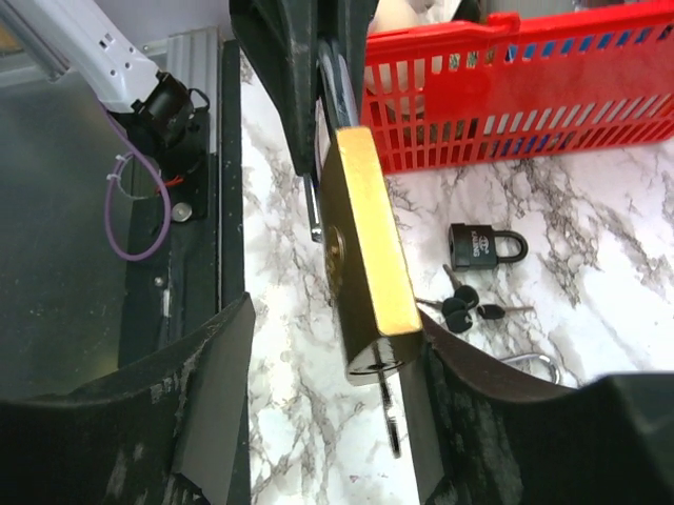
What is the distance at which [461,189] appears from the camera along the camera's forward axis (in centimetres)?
53.5

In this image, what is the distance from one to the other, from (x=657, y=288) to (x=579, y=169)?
0.169 m

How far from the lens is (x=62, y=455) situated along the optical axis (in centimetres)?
5.2

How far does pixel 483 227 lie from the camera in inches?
19.07

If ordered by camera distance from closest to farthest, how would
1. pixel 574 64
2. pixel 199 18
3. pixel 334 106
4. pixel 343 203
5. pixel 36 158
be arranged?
pixel 343 203 → pixel 334 106 → pixel 574 64 → pixel 36 158 → pixel 199 18

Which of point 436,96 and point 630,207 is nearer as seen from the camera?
point 436,96

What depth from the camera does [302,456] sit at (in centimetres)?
43.4

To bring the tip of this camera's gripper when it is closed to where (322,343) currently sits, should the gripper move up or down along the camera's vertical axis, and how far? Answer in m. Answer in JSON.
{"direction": "down", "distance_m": 0.083}

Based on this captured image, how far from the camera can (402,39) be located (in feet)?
1.062

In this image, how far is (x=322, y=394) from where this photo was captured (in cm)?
45.7

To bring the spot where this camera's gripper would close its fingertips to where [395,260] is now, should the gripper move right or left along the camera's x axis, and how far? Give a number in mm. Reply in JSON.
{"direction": "right", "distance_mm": 18}

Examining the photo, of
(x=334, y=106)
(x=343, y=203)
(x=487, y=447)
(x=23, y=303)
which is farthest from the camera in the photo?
(x=23, y=303)

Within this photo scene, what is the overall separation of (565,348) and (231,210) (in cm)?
44.6

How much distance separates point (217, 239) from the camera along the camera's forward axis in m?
0.559

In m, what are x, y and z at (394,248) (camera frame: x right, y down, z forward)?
(0.012, -0.001, 0.088)

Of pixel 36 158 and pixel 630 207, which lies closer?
pixel 630 207

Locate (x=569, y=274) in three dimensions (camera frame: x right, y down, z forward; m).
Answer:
(0.265, 0.022, 0.473)

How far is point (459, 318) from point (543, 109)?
240 millimetres

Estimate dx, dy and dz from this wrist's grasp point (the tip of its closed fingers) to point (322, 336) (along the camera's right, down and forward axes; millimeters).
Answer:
(-14, 75, 333)

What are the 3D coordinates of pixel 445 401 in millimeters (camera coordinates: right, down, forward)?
(22, 30, 85)

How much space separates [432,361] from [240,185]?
53.3 centimetres

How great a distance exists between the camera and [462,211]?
1.714 feet

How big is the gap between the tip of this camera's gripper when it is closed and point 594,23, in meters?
0.330

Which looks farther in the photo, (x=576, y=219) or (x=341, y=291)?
(x=576, y=219)

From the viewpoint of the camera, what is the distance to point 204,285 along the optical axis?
53.0 centimetres

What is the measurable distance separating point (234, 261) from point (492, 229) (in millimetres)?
324

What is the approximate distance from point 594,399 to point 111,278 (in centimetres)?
61.0
